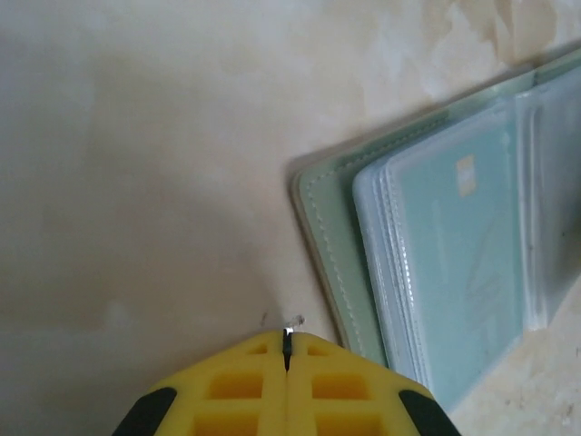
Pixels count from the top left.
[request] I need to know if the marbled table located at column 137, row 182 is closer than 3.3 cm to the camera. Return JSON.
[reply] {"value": false}
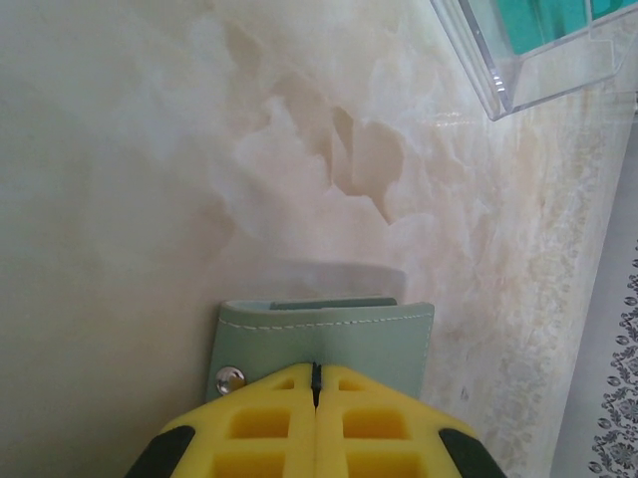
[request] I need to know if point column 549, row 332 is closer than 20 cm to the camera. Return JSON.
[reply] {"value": false}
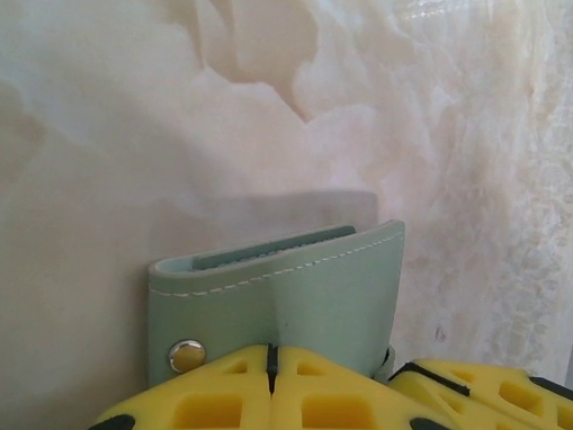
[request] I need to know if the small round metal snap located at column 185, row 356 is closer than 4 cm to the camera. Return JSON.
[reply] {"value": false}
